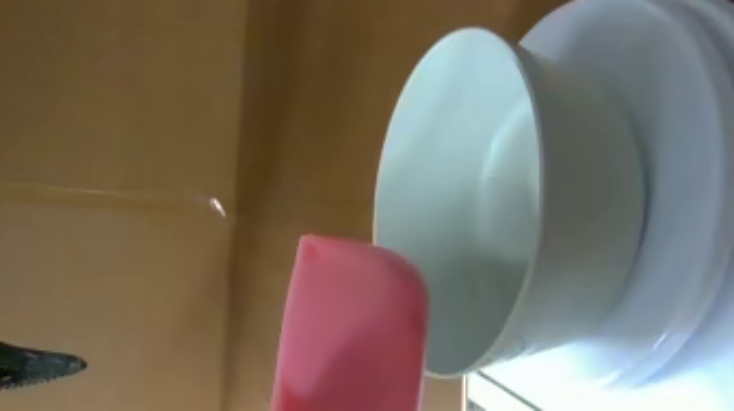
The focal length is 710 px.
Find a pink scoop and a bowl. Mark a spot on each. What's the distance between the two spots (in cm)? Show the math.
Pink scoop: pixel (351, 355), depth ≈ 10.4 cm
Bowl: pixel (509, 195), depth ≈ 28.1 cm
Gap in the image plane ≈ 9.3 cm
Depth gap = 28.1 - 10.4 = 17.7 cm
Straight-line distance = √(gap in the image plane² + depth gap²) = √(9.3² + 17.7²) = 20.0 cm
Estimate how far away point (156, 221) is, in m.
1.034
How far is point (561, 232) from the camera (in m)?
0.195
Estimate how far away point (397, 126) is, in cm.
28.9
